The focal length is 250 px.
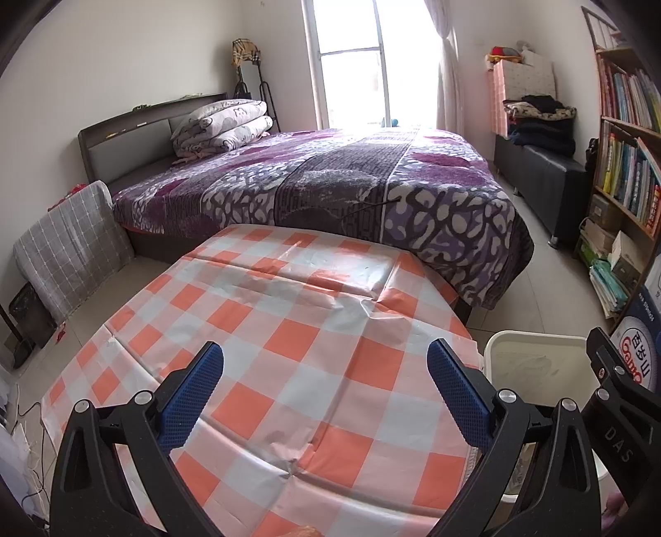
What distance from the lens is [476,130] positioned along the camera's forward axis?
68.52 inches

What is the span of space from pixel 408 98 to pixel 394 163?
1.981 m

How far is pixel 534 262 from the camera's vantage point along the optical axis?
0.766 m

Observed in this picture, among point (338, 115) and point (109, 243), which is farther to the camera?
point (338, 115)

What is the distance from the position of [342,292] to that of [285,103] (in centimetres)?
272.1

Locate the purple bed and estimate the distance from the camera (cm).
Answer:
[330, 185], 53.5 cm

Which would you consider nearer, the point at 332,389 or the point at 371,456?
the point at 371,456

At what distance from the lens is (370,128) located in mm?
1558

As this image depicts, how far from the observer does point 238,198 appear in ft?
2.076

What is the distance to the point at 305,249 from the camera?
47.7 centimetres

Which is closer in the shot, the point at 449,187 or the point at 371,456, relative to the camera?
the point at 371,456

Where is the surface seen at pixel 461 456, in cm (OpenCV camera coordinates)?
(12.7, 17.1, 16.6)

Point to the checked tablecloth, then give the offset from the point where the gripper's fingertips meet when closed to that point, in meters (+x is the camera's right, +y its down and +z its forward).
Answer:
[290,331], offset (-0.046, 0.040, 0.194)

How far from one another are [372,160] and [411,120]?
6.474ft

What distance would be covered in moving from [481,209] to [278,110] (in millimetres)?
2696

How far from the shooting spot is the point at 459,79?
1.485 m

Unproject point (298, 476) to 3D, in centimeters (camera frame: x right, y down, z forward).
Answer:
(-2.4, 18.3, 17.5)

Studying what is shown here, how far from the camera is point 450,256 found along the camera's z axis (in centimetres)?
44.5

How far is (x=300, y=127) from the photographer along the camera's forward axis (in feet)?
7.960
